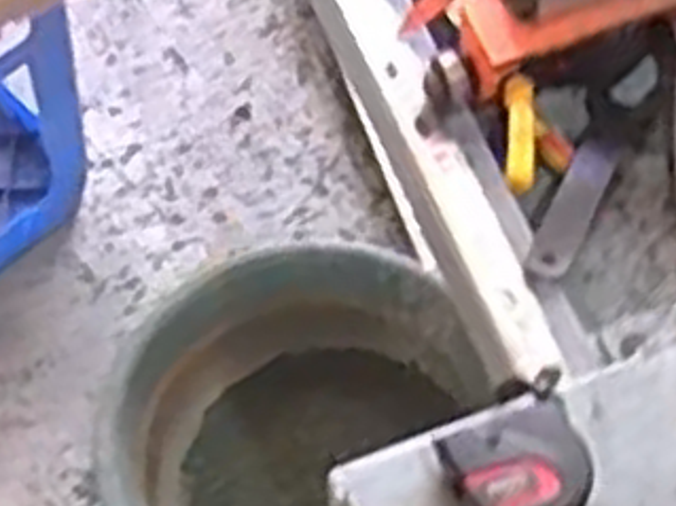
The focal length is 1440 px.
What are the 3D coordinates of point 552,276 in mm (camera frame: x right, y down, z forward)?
(122, 14, 837)

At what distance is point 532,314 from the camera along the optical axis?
0.841m

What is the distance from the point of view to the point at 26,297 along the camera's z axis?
5.187 ft

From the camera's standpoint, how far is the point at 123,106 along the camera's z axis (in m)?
1.681

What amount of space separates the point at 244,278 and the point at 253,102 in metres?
0.338

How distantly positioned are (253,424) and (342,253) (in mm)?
202

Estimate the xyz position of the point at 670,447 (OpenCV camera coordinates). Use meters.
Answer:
(0.161, 0.095, 0.704)

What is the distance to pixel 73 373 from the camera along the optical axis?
1.523 m

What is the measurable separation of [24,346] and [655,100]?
2.701 ft

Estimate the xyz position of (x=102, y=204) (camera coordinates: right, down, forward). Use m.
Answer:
(-0.266, -0.055, 1.620)

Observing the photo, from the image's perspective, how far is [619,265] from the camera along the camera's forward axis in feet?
2.991

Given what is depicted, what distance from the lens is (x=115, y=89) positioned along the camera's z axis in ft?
5.562

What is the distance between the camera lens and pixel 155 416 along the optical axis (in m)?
1.419

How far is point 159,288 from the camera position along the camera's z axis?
1.564m

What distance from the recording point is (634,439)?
70.8 cm

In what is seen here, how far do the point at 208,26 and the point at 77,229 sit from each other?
12.03 inches

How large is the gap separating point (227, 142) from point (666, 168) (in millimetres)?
787
